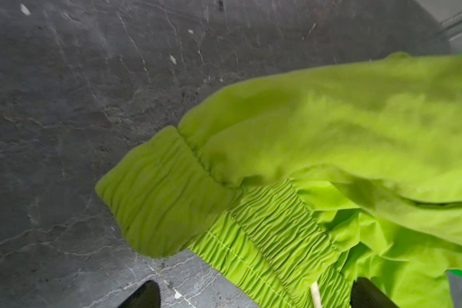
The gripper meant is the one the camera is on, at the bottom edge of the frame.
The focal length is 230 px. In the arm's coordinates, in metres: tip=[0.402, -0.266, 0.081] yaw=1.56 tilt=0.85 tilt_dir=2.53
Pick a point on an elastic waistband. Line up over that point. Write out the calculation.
Elastic waistband: pixel (266, 255)
Where the gripper would land: (200, 269)
Error right in the picture ≈ 0.044 m
Error up in the picture ≈ 0.005 m
Picture right, in the arm's axes = (cos(yaw), sin(yaw)) = (cos(1.56), sin(1.56)) = (0.011, 1.000)
Picture up, in the arm's axes = (-sin(yaw), cos(yaw)) = (-1.000, 0.011)
Move = error right × picture right + error up × picture up = 0.044 × (0.011, 1.000) + 0.005 × (-1.000, 0.011) = (-0.005, 0.044) m
Goal = tip + move = (0.402, -0.266) + (-0.005, 0.044) = (0.397, -0.222) m
Distance to move = √((-0.005)² + 0.044²) = 0.044 m
Lined up before the move (within 0.02 m)? 0.044 ≥ 0.02, so no
